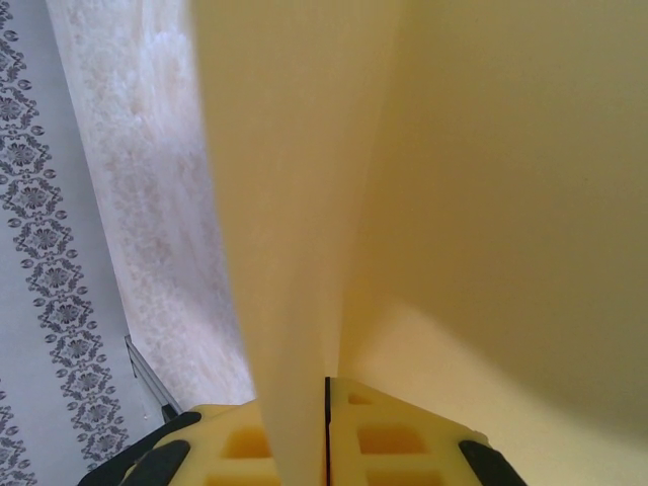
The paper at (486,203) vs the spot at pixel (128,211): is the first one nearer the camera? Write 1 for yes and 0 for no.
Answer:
1
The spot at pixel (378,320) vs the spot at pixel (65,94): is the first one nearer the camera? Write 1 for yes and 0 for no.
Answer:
1
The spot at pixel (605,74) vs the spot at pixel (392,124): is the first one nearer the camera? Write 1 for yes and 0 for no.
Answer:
1
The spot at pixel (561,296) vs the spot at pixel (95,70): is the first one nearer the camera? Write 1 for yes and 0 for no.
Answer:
1
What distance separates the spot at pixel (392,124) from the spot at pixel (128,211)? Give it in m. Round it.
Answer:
Close to 0.37 m.
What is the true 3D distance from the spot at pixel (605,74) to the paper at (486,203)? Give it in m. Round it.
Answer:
My estimate is 0.03 m.
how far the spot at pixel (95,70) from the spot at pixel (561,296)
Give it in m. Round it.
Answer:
About 0.43 m.
